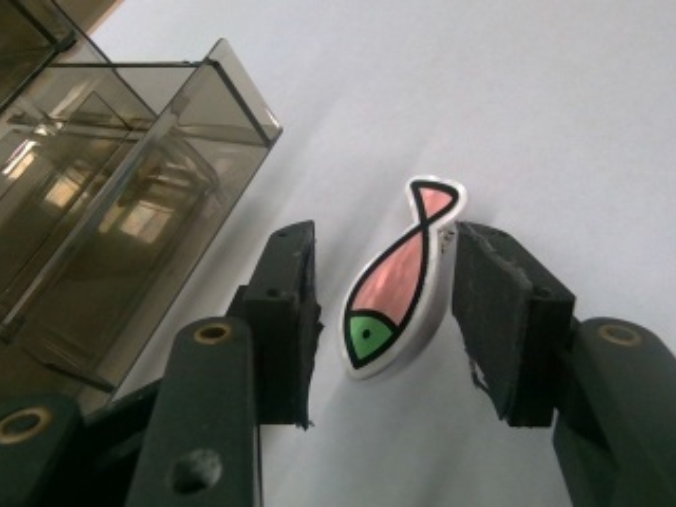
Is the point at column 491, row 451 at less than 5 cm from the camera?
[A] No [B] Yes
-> [A]
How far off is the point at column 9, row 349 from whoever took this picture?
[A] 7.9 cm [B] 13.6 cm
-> [A]
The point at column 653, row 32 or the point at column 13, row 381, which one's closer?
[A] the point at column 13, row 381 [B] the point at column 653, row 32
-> [A]
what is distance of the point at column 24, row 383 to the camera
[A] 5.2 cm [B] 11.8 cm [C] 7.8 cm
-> [C]
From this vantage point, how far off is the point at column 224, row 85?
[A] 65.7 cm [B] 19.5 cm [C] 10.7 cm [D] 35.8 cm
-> [C]
